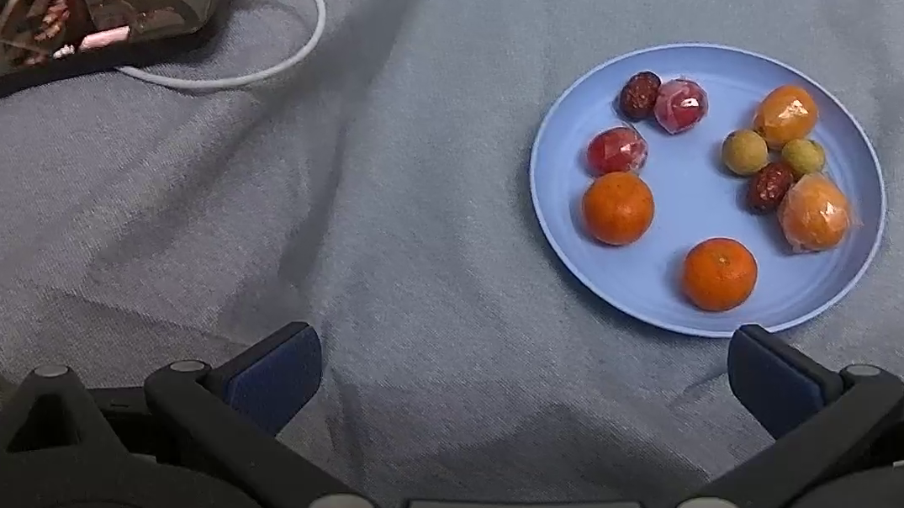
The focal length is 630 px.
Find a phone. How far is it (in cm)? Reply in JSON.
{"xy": [146, 9], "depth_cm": 24.6}
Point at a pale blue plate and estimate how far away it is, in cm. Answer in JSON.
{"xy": [697, 198], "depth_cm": 35.0}
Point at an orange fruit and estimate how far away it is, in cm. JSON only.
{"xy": [721, 267], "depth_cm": 29.3}
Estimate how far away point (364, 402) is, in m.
0.275
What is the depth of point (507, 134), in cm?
38.9
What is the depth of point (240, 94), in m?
0.250
